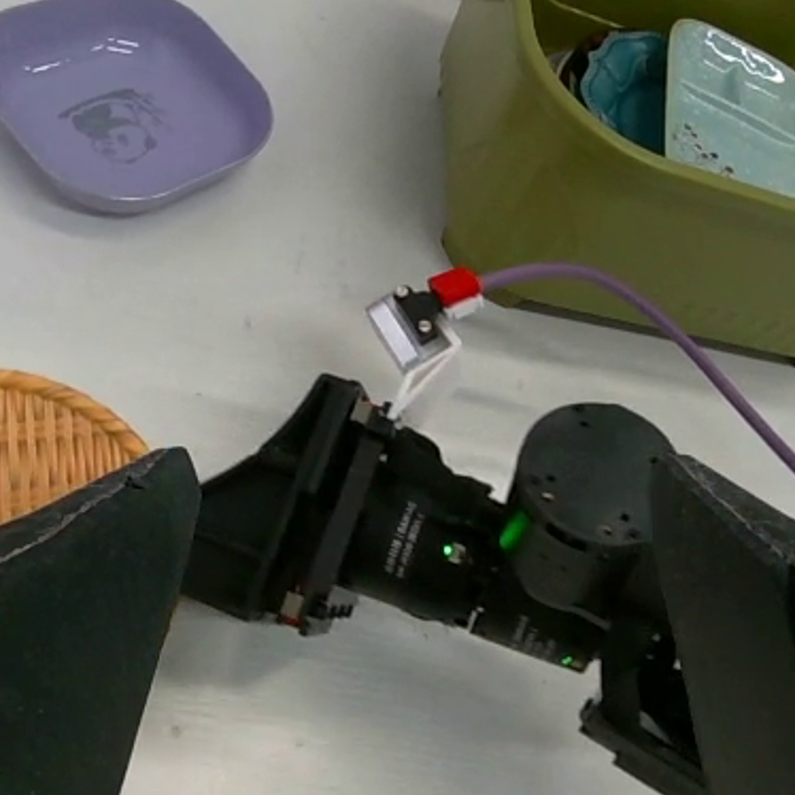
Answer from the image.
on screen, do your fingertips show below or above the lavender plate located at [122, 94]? below
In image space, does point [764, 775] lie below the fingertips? yes
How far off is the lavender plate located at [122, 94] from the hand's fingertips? 442 mm
